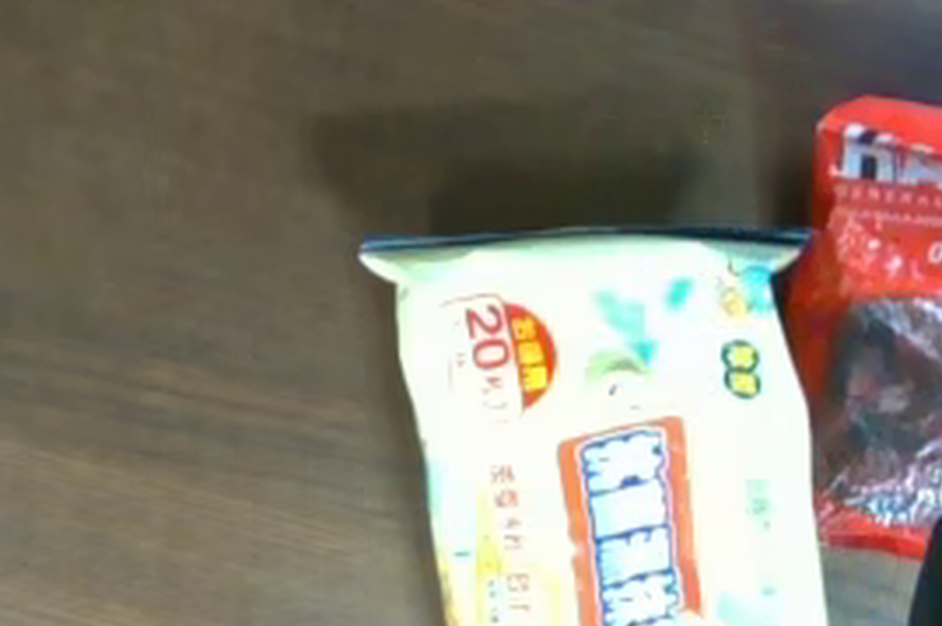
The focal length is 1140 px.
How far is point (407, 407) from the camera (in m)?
0.380
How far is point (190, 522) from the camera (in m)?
0.374
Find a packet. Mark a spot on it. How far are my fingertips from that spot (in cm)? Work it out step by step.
Where the fingertips would meet: pixel (355, 589), depth ≈ 9.5 cm
Packet: pixel (600, 382), depth ≈ 34.2 cm
Forward = object depth - fingertip depth = 34.2 - 9.5 = 24.7 cm
Right of the fingertips ≈ 7.1 cm
Down from the fingertips ≈ 2.5 cm
Total distance = √(forward² + right² + down²) = √(24.7² + 7.1² + 2.5²) = 25.8 cm
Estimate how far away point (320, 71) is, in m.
0.374
